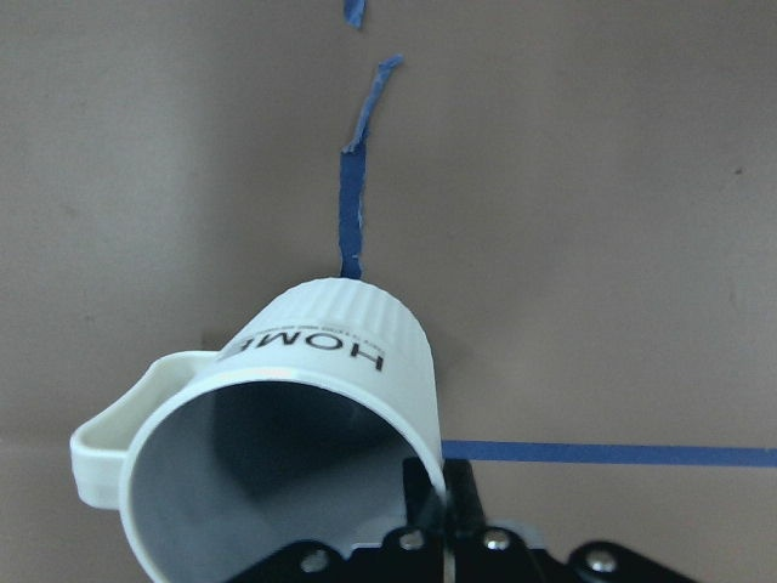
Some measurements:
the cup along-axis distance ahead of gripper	57 mm
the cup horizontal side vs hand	Left
